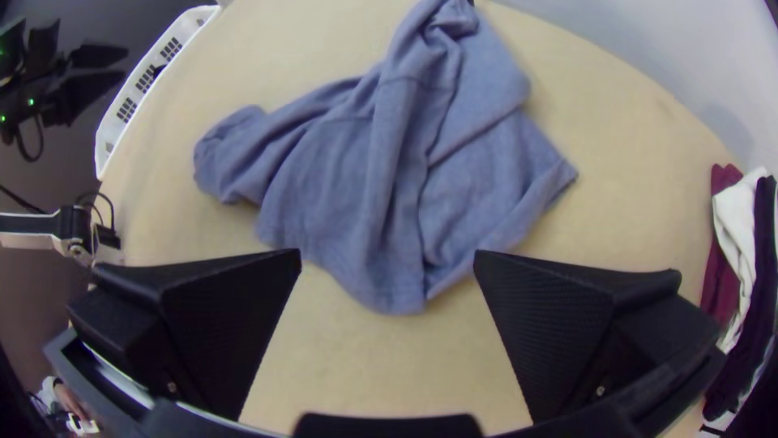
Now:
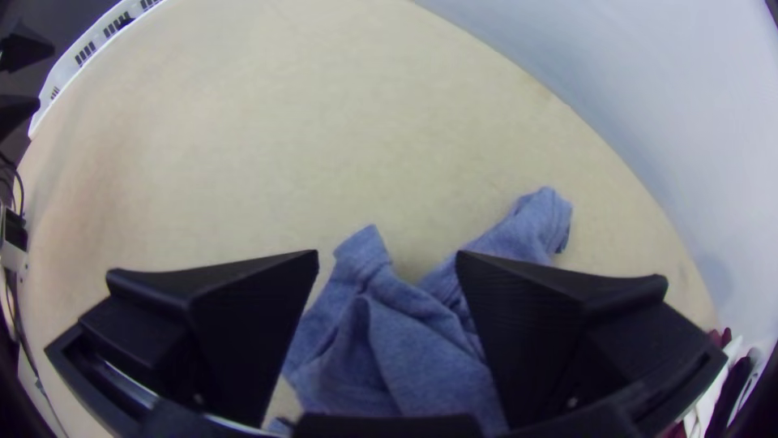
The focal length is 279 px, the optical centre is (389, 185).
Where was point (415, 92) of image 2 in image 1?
[387, 33]
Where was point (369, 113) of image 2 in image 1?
[361, 53]
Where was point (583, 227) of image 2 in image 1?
[528, 75]
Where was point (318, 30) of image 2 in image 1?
[317, 20]
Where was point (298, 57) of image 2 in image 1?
[309, 39]
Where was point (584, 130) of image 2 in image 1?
[521, 18]
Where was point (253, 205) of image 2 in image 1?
hidden
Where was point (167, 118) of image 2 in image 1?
[232, 102]
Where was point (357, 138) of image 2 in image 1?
[357, 67]
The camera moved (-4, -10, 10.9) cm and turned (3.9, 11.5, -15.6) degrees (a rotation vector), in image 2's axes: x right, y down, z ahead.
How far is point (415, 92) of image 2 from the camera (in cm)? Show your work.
In image 1: (387, 33)
Lens distortion: too large to triangulate
Depth by eye ~ 23.4 cm
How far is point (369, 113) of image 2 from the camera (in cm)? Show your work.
In image 1: (361, 53)
Lens distortion: too large to triangulate
Depth by eye ~ 21.8 cm
